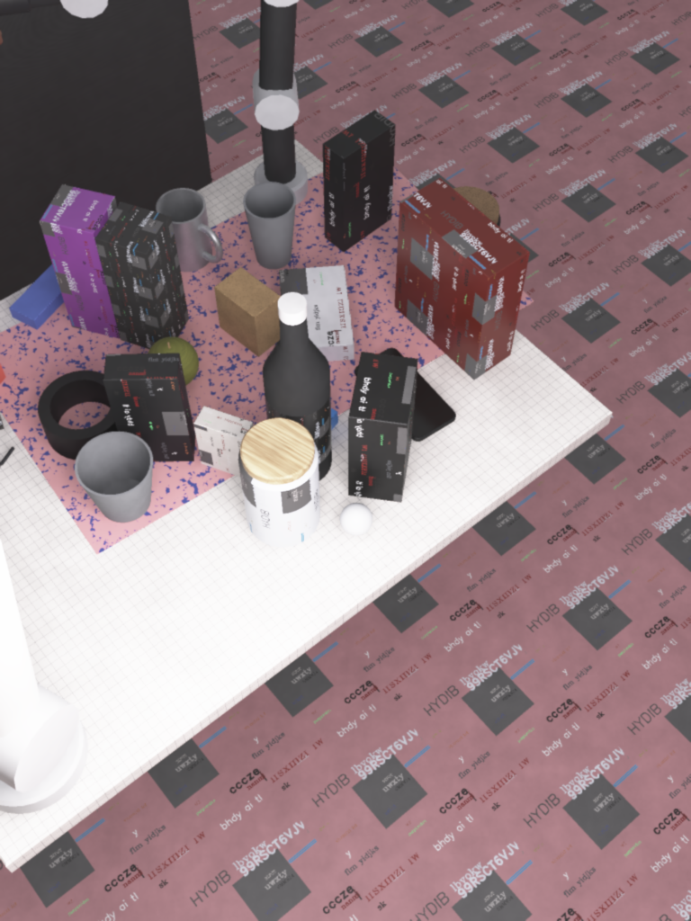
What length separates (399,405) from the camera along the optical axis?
132.0cm

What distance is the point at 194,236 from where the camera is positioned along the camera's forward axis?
159.8 centimetres

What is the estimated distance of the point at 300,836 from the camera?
1.858 metres

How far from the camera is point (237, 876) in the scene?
1.825m

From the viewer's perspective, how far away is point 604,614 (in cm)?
206.6

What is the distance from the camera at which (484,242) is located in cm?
141.1

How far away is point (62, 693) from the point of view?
1314 mm

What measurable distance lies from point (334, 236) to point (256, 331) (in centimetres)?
22.6

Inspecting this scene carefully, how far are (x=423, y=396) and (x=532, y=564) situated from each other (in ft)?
2.282

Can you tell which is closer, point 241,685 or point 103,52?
point 241,685

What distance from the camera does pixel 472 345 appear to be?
1.499 metres

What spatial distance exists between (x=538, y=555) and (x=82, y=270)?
1024mm

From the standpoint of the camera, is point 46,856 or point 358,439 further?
point 46,856

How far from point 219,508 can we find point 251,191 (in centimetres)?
44.7

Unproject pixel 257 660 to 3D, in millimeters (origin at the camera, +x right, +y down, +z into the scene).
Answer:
(-99, 227, 1335)

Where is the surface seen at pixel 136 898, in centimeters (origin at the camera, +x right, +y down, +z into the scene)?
(-32.0, 67.2, 180.7)

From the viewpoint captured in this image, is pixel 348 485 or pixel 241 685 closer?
pixel 241 685
